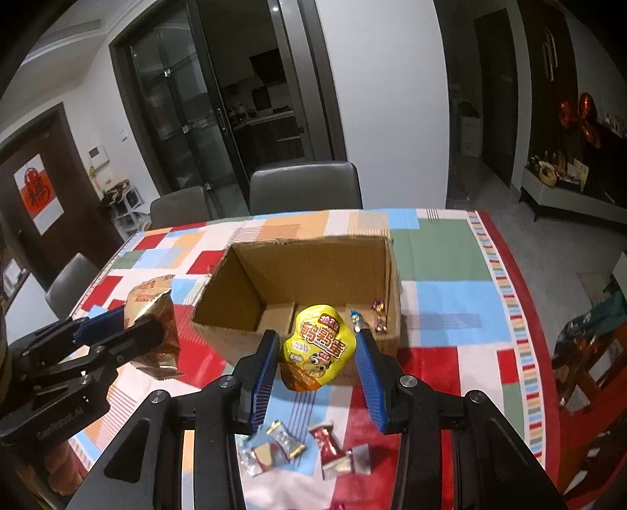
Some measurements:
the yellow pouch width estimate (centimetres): 3.2
